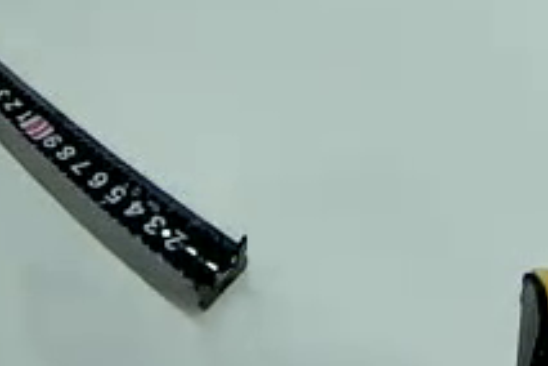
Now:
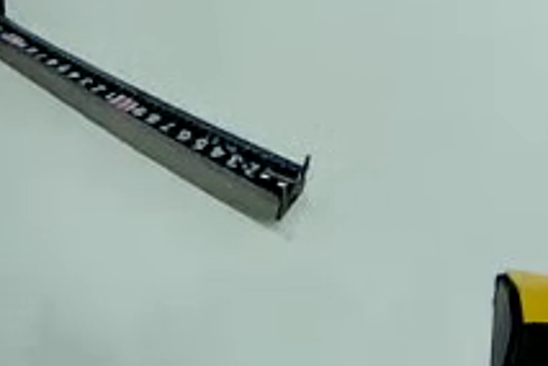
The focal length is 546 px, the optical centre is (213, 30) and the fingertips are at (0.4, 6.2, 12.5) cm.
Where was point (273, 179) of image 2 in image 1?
[201, 256]
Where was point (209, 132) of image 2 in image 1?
[130, 179]
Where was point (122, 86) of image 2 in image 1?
[39, 102]
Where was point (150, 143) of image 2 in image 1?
[59, 185]
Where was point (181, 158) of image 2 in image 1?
[90, 211]
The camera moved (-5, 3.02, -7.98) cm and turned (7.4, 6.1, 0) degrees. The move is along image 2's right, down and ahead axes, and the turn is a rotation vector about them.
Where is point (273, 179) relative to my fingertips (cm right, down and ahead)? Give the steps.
Same point in image 1: (201, 256)
Lens distortion: significant, but it mostly cancels in the depth
Without the rotation = (201, 256) rotated by (-7.4, -6.1, 0) degrees = (140, 346)
Shift in y = 346 - 179 = 167 px
Pixels from centre = 346 - 30 = 316 px
Depth = (focal length * move down - pixels from centre * move ahead) / shift = (546 * 3.02 - 316 * (-7.98)) / 167 = (1648.92 - (-2521.68)) / 167 = 4170.6 / 167 = 25.0 cm
Right of the camera ~ 2.8 cm
Down from the camera ~ 7.0 cm
From the fingertips = (right, down, depth) - fingertips = (2.8, 7.0, 25.0) - (0.4, 6.2, 12.5) = (2.4, 0.8, 12.5) cm
Would the fingertips close on that exact spot? no
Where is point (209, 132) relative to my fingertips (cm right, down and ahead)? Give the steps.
Same point in image 1: (130, 179)
Lens distortion: small
Without the rotation = (130, 179) rotated by (-7.4, -6.1, 0) degrees = (64, 263)
Shift in x = 64 - 209 = -145 px
Pixels from centre = 64 - 213 = -149 px
Depth = (focal length * move right - pixels from centre * move ahead) / shift = (546 * (-5) - (-149) * (-7.98)) / (-145) = (-2730 - 1189.02) / (-145) = -3919.02 / (-145) = 27.0 cm
Right of the camera = (x - centre x) * depth / focal length = (209 - 213) * 27.0 / 546 = -0.2 cm
Down from the camera = (y - centre y) * depth / focal length = (132 - 30) * 27.0 / 546 = 5.0 cm
From the fingertips = (right, down, depth) - fingertips = (-0.2, 5.0, 27.0) - (0.4, 6.2, 12.5) = (-0.6, -1.2, 14.5) cm
Would the fingertips close on that exact spot? no
